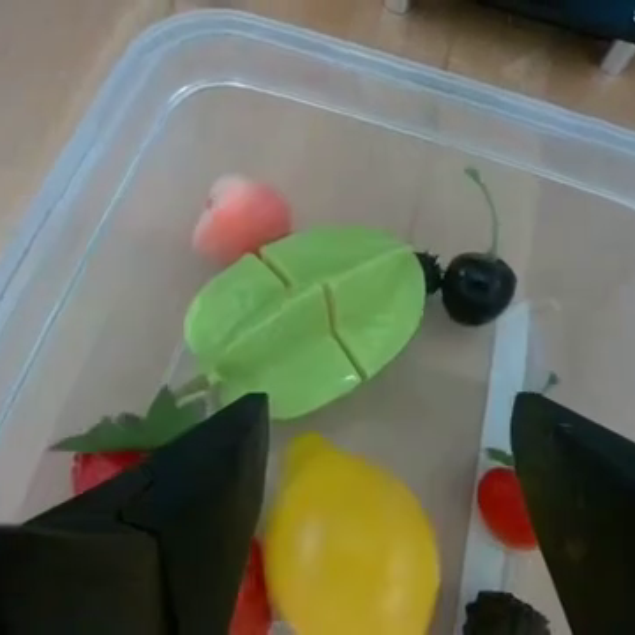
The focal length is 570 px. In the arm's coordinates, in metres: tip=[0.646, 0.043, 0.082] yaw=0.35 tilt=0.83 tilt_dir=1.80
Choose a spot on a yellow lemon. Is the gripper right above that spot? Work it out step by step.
Yellow lemon: at (346, 540)
Where the gripper would land: (361, 469)
Offset right in the picture: about -0.004 m
Offset up in the picture: about -0.018 m
Picture right, in the arm's axes = (cos(yaw), sin(yaw)) = (cos(0.35), sin(0.35)) = (0.939, 0.343)
Picture up, in the arm's axes = (-sin(yaw), cos(yaw)) = (-0.343, 0.939)
Move = offset right * picture right + offset up * picture up = -0.004 * (0.939, 0.343) + (-0.018) * (-0.343, 0.939) = (0.002, -0.018) m
Goal = tip + move = (0.646, 0.043) + (0.002, -0.018) = (0.648, 0.025) m
Distance to move = sqrt(0.002^2 + (-0.018)^2) = 0.018 m
Lined up (within 0.02 m)? 0.018 < 0.02, so yes
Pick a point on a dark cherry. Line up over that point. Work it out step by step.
Dark cherry: at (480, 288)
Where the gripper would land: (361, 469)
Offset right in the picture: about 0.041 m
Offset up in the picture: about 0.061 m
Picture right, in the arm's axes = (cos(yaw), sin(yaw)) = (cos(0.35), sin(0.35)) = (0.939, 0.343)
Picture up, in the arm's axes = (-sin(yaw), cos(yaw)) = (-0.343, 0.939)
Move = offset right * picture right + offset up * picture up = 0.041 * (0.939, 0.343) + 0.061 * (-0.343, 0.939) = (0.018, 0.071) m
Goal = tip + move = (0.646, 0.043) + (0.018, 0.071) = (0.664, 0.114) m
Distance to move = sqrt(0.018^2 + 0.071^2) = 0.073 m
Lined up before moving (within 0.02 m)? 0.073 >= 0.02, so no
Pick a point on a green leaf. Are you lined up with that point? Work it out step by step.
Green leaf: at (300, 318)
Where the gripper would land: (361, 469)
Offset right in the picture: about -0.017 m
Offset up in the picture: about 0.035 m
Picture right, in the arm's axes = (cos(yaw), sin(yaw)) = (cos(0.35), sin(0.35)) = (0.939, 0.343)
Picture up, in the arm's axes = (-sin(yaw), cos(yaw)) = (-0.343, 0.939)
Move = offset right * picture right + offset up * picture up = -0.017 * (0.939, 0.343) + 0.035 * (-0.343, 0.939) = (-0.028, 0.027) m
Goal = tip + move = (0.646, 0.043) + (-0.028, 0.027) = (0.618, 0.070) m
Distance to move = sqrt((-0.028)^2 + 0.027^2) = 0.039 m
Lined up (within 0.02 m)? 0.039 >= 0.02, so no
